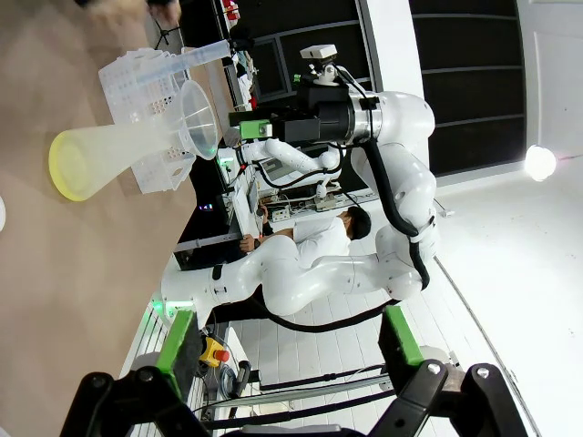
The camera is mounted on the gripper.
Input: Depth-wise, which is further back, point (486, 350) or point (335, 17)?
A: point (335, 17) B: point (486, 350)
Output: A: point (335, 17)
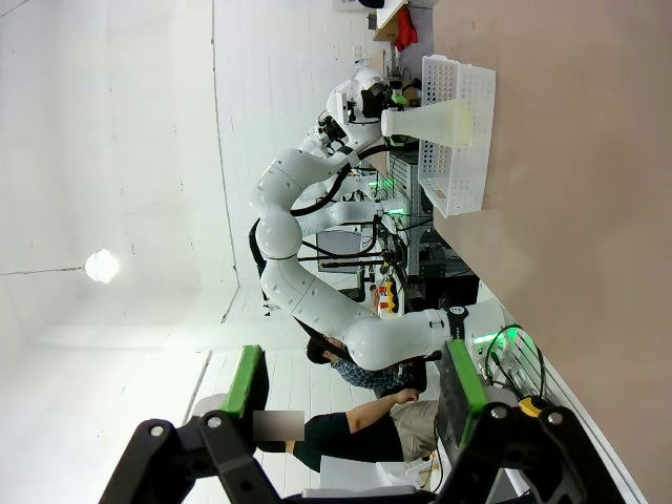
Input: Depth-wise, which is further back, point (161, 207) or point (452, 34)?
A: point (161, 207) B: point (452, 34)
Output: A: point (161, 207)
